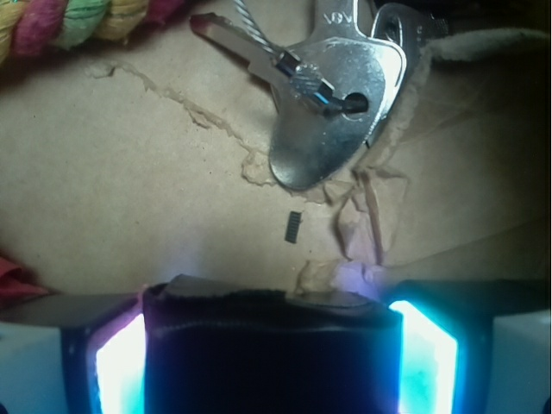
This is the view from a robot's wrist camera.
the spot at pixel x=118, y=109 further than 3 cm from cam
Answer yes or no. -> yes
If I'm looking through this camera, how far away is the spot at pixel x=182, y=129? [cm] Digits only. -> 7.7
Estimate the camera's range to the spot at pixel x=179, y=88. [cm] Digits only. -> 7.7
